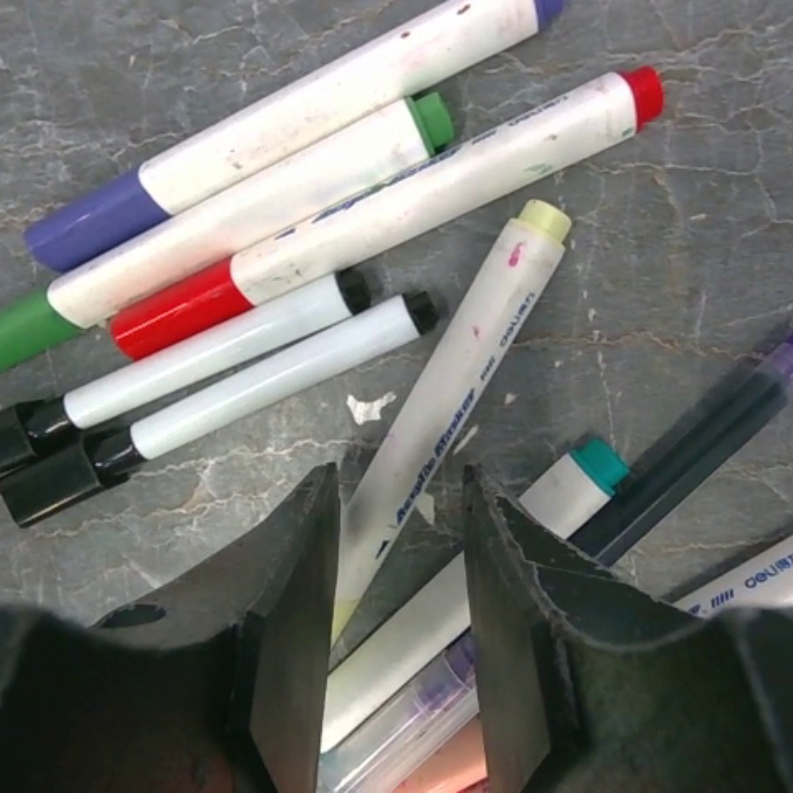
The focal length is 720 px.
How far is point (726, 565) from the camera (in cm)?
15.3
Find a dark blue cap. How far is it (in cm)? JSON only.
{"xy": [116, 210], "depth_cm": 15.1}
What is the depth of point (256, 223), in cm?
14.8
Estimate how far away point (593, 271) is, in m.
0.150
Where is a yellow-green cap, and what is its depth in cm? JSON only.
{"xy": [549, 222], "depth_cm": 14.3}
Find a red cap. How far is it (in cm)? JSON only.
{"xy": [204, 298], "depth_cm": 15.0}
